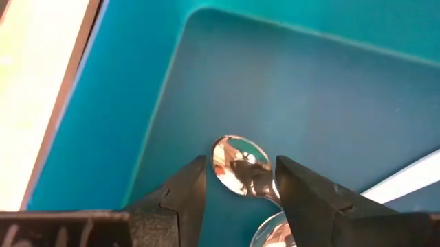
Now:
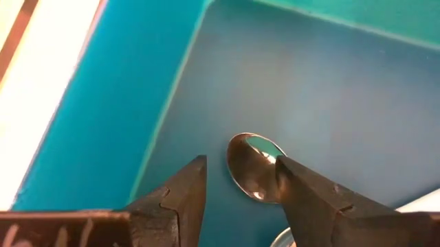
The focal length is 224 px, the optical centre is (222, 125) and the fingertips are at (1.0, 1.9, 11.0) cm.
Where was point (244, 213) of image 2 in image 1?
[230, 208]
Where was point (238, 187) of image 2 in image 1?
[222, 184]
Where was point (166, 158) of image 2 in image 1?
[158, 159]
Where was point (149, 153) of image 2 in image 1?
[141, 154]
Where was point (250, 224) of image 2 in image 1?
[236, 217]
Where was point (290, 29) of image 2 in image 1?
[264, 39]
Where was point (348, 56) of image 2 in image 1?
[316, 62]
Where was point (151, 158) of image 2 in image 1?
[143, 159]
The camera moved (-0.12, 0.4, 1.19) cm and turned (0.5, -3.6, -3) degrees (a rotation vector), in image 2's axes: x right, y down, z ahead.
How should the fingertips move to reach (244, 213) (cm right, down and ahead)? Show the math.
Same point in image 1: (230, 208)
Lens distortion: small
Without the rotation = (230, 208) rotated by (-0.5, 3.6, 3) degrees = (240, 211)
Disparity in x = 240 - 244 = -4 px, too small to triangulate
Depth by eye ≈ 11.9 cm
Right of the camera = (x - centre x) * depth / focal length = (244 - 222) * 11.9 / 224 = 1.2 cm
Down from the camera = (y - centre y) * depth / focal length = (213 - 125) * 11.9 / 224 = 4.7 cm
From the fingertips = (right, down, depth) - fingertips = (1.2, 4.7, 11.9) - (1.0, 1.9, 11.0) = (0.2, 2.8, 0.9) cm
If I closed now, would that point be between the fingertips? no
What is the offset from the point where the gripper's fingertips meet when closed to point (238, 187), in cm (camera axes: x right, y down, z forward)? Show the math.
Same point in image 1: (222, 184)
Lens distortion: small
Without the rotation = (222, 184) rotated by (-0.5, 3.6, 3) degrees = (233, 186)
Disparity in x = 233 - 238 = -5 px, too small to triangulate
Depth by eye ≈ 12.1 cm
Right of the camera = (x - centre x) * depth / focal length = (238 - 222) * 12.1 / 224 = 0.9 cm
Down from the camera = (y - centre y) * depth / focal length = (187 - 125) * 12.1 / 224 = 3.3 cm
From the fingertips = (right, down, depth) - fingertips = (0.9, 3.3, 12.1) - (1.0, 1.9, 11.0) = (-0.1, 1.4, 1.1) cm
If I closed now, would that point be between the fingertips? maybe
